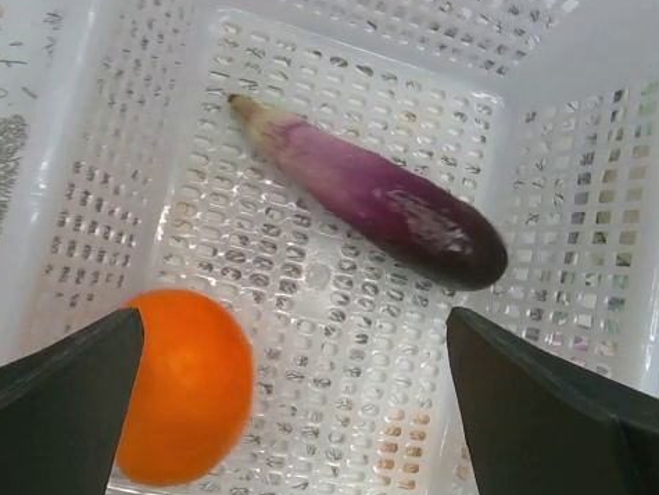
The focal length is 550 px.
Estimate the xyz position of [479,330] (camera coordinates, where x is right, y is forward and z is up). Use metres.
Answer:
(0.034, 0.126, -0.019)

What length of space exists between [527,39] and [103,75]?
0.22m

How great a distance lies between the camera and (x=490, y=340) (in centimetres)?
11.9

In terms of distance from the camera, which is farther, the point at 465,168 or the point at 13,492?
the point at 465,168

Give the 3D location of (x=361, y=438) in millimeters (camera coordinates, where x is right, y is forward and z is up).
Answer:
(18, 310, -109)

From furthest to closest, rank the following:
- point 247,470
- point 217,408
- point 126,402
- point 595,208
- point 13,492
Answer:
point 247,470 > point 595,208 > point 217,408 > point 126,402 > point 13,492

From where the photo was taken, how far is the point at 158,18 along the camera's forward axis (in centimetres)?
23.8

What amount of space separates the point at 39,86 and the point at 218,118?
0.10 m

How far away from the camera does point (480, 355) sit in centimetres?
12.4

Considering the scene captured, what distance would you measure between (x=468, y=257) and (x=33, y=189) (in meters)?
0.20

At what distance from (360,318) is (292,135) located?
110 millimetres

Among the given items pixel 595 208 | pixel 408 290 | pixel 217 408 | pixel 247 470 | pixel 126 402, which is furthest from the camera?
pixel 408 290

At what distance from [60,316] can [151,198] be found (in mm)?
90

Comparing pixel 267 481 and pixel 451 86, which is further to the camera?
pixel 451 86

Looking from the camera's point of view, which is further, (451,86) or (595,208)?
(451,86)

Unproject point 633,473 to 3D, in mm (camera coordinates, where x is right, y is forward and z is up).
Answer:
(37, 68, -28)

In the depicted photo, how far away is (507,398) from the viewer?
10.8 cm

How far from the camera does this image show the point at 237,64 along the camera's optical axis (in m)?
0.30

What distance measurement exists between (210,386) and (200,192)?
12.1cm

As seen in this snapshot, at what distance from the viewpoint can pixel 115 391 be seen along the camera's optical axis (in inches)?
4.94

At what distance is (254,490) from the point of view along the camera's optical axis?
0.29 meters

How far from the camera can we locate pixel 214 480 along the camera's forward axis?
290 millimetres

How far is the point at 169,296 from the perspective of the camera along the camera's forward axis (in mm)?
233
